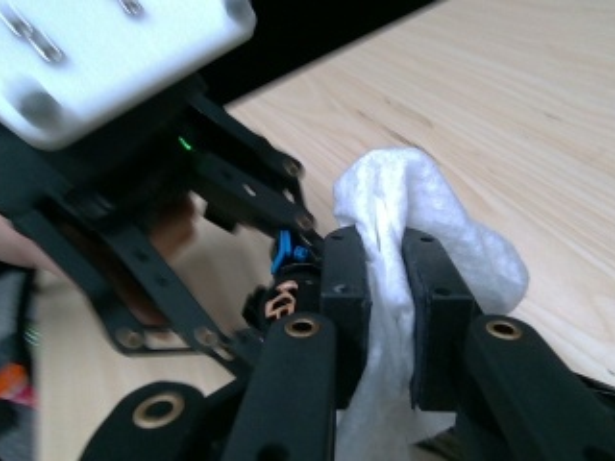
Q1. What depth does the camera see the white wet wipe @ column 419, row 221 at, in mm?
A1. 109 millimeters

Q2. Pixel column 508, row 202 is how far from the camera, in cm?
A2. 22.4 centimeters

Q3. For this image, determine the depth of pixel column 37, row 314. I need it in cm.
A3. 27.5 centimeters

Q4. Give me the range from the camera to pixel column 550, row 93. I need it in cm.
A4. 28.0 centimeters

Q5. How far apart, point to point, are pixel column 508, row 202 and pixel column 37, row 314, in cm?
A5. 29.4 centimeters

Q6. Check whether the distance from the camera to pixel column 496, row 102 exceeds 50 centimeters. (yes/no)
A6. no

